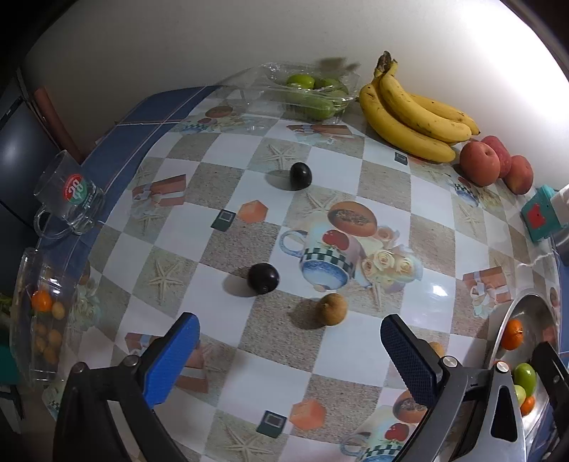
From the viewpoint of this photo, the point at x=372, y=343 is 17 cm away.
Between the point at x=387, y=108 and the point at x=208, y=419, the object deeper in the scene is the point at x=387, y=108.
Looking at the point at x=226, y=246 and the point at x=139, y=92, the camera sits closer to the point at x=226, y=246.
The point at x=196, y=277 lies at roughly 20 cm from the camera.
